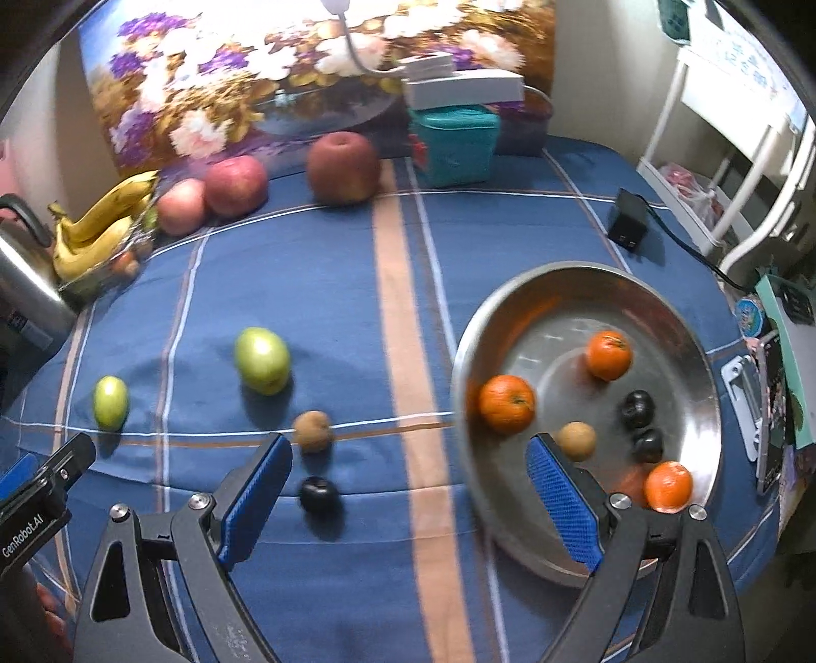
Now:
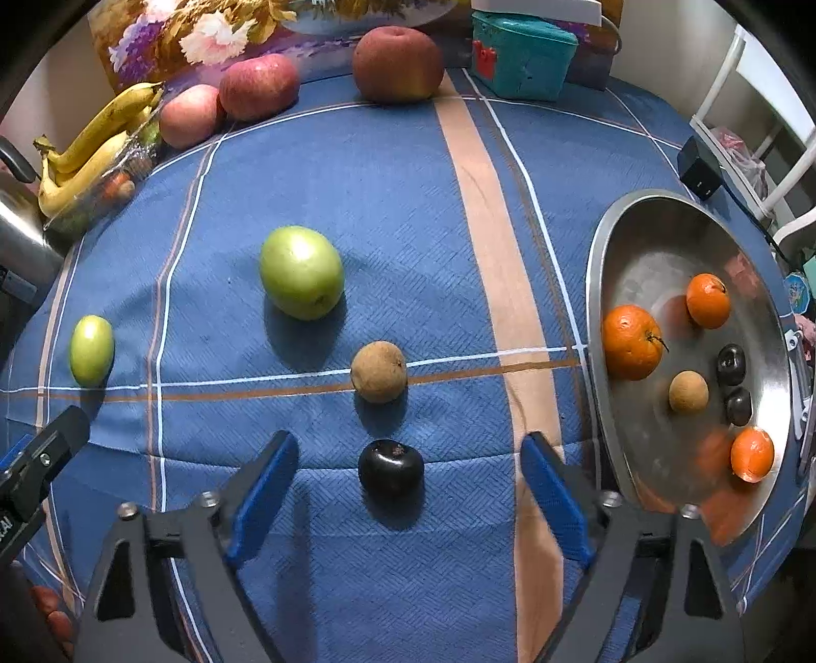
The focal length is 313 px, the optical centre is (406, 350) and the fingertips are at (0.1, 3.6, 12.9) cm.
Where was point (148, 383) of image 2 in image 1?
[156, 432]
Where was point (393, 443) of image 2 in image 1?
[320, 479]
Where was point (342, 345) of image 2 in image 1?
[291, 412]
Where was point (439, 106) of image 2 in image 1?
[376, 206]
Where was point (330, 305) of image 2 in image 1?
[281, 385]
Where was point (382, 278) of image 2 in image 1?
[318, 364]
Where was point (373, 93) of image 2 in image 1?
[323, 198]
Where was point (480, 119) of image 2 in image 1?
[408, 216]
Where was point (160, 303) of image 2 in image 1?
[165, 373]
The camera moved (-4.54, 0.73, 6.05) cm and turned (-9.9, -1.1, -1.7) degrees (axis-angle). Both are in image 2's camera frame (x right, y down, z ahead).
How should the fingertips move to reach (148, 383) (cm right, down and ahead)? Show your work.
In image 1: (156, 432)
Lens distortion: too large to triangulate
Estimated depth ≈ 14.5 cm
Right of the camera ≈ -16.1 cm
Down from the camera ≈ 2.1 cm
Offset = (right, down, depth) - fingertips = (-16.1, 2.1, 14.5) - (0.1, 3.6, 12.9) = (-16.2, -1.5, 1.6) cm
Would closing now pinch that exact spot? no
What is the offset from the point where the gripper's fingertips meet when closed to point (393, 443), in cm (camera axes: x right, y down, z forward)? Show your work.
In image 1: (320, 479)
Lens distortion: too large to triangulate
Estimated depth ≈ 12.4 cm
Right of the camera = (x - centre x) × depth / focal length = (393 - 406) × 12.4 / 313 = -0.5 cm
Down from the camera = (y - centre y) × depth / focal length = (443 - 350) × 12.4 / 313 = 3.7 cm
Offset = (right, down, depth) - fingertips = (-0.5, 3.7, 12.4) - (0.1, 3.6, 12.9) = (-0.6, 0.1, -0.5) cm
Would closing now pinch that exact spot? yes
